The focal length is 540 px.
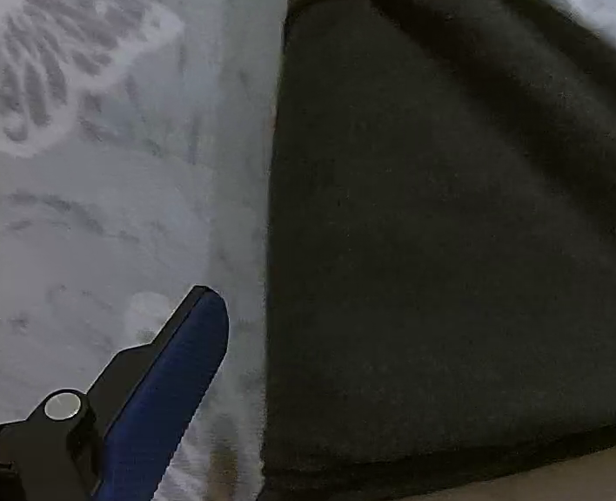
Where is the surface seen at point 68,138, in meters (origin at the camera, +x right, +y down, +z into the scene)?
(-0.077, -0.030, 0.155)

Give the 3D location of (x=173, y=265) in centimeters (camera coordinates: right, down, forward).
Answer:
(-4.1, 0.6, 16.2)

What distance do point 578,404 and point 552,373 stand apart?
1.7cm

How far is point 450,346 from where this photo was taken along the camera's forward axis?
16.6 cm

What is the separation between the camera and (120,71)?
0.544 feet

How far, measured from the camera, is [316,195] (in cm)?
16.6

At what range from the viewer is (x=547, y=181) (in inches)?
7.84

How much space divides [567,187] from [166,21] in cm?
17.2

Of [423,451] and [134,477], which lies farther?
[423,451]

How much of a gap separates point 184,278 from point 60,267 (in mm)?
39

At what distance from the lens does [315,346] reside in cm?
15.3

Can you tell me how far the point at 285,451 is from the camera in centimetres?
14.4

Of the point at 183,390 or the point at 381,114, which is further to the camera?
the point at 381,114

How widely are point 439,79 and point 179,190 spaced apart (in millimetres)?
104

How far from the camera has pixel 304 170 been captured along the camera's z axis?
0.168 m

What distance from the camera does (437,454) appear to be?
15.6 cm

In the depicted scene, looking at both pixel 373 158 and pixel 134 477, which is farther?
pixel 373 158
